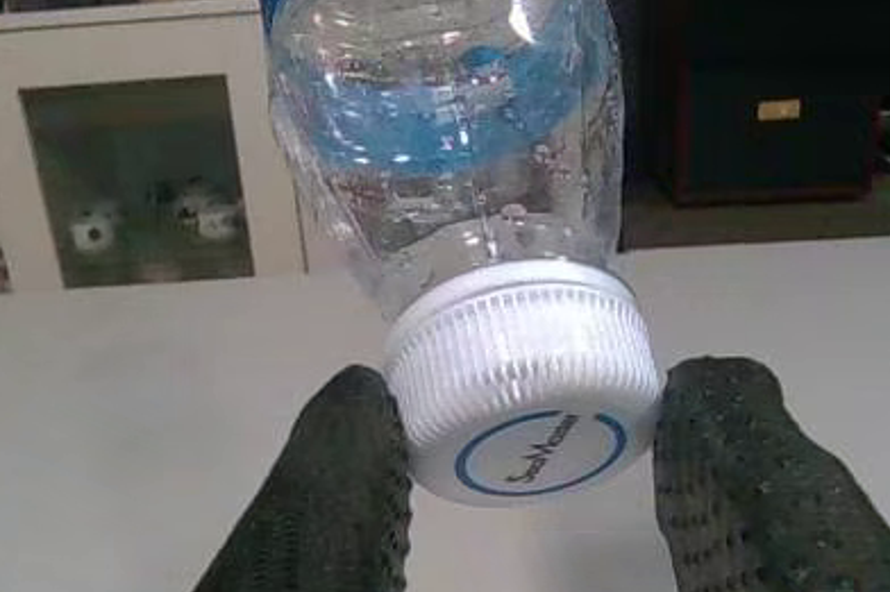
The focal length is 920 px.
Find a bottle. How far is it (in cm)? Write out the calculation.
Pixel: (446, 66)
Edge pixels: (294, 167), (620, 123)
Span in pixels = √((620 − 294)² + (167 − 123)²) = 329 px
Real span ≈ 4.6 cm
Depth = focal length × real span / span in pixels = 920 × 4.6 / 329 = 12.9 cm
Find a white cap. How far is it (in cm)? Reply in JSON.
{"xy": [523, 373], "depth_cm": 9.2}
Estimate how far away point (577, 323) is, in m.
0.096
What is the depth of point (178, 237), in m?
1.089
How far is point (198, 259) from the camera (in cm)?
110.0
